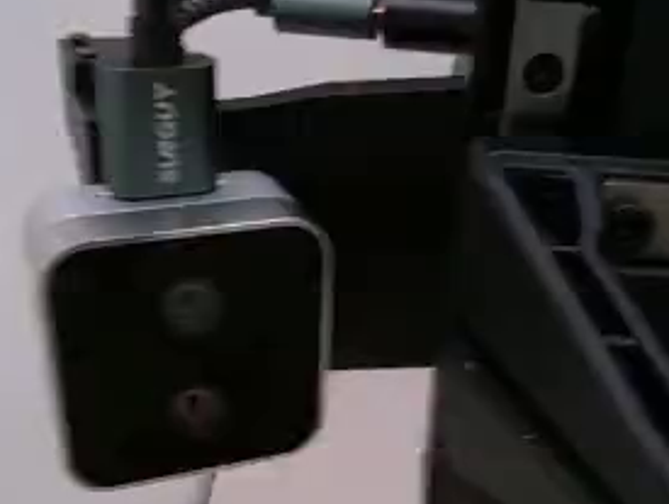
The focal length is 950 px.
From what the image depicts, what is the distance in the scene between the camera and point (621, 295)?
109 millimetres

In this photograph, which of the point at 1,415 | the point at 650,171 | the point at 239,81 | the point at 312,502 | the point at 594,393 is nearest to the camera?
the point at 594,393

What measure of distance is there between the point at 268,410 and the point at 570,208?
58 mm

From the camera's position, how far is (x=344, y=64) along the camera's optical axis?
890mm

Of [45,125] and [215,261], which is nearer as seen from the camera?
[215,261]

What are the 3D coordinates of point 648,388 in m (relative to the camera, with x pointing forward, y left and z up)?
(0.102, -0.034, -0.015)

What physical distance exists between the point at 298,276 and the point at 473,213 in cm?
2.9

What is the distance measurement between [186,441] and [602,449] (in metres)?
0.070

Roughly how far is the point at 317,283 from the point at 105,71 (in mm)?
42

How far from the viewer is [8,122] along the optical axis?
2.561ft

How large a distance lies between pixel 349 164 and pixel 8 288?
583 mm

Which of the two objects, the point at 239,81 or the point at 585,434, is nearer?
the point at 585,434

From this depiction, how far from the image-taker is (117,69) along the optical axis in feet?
0.440

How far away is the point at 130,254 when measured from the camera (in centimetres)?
13.2

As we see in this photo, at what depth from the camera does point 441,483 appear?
0.155 m

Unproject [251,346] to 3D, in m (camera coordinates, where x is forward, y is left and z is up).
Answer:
(0.144, 0.012, -0.015)

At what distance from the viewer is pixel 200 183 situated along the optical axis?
0.457 feet

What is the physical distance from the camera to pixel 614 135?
139 millimetres

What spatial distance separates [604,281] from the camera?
0.363ft

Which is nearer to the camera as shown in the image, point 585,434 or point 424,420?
point 585,434

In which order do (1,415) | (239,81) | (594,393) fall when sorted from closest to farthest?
(594,393) < (1,415) < (239,81)

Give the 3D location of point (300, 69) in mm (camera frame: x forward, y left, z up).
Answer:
(896, 31, 164)
